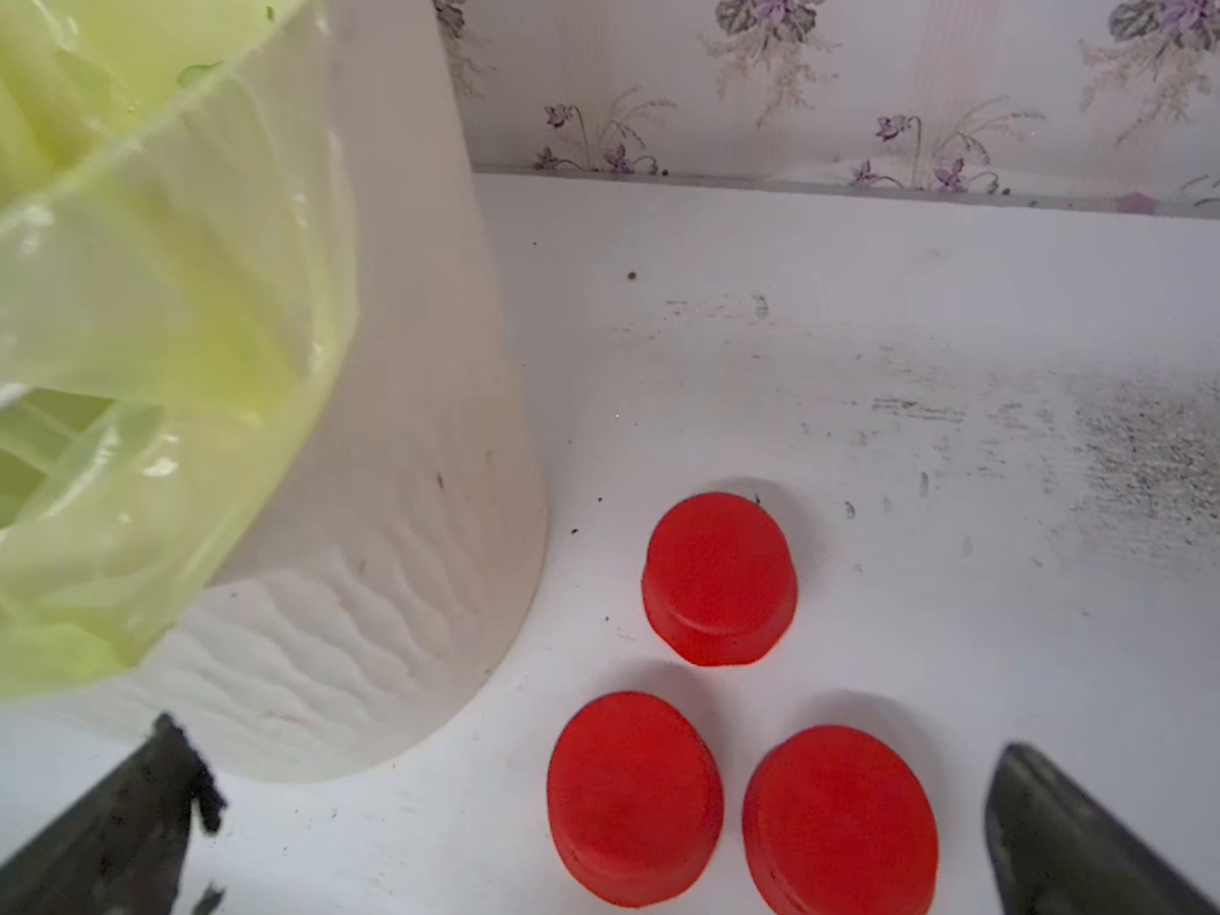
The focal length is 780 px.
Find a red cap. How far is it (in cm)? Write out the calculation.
Pixel: (637, 804)
Edge pixels: (549, 820), (719, 777)
Span in the image = sqrt((719 - 549)^2 + (820 - 777)^2) = 175 px
Actual span ≈ 6.7 cm
Distance from the camera = focal length * actual span / span in the image = 780 * 6.7 / 175 = 29.9 cm
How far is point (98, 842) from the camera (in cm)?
7.8
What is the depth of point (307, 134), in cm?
14.2
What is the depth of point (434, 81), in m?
0.202
